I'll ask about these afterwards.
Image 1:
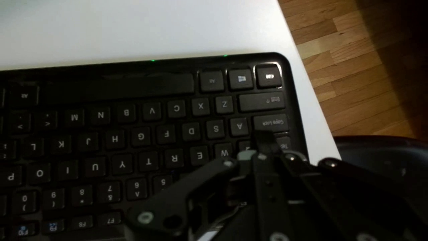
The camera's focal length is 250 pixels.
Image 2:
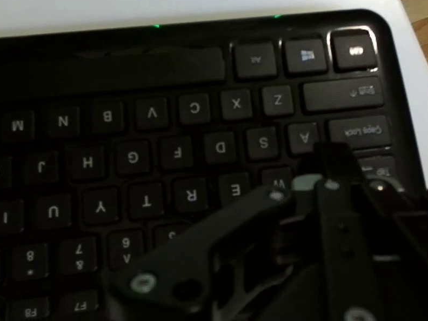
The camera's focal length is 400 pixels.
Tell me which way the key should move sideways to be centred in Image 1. right
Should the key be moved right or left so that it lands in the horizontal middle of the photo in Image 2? left
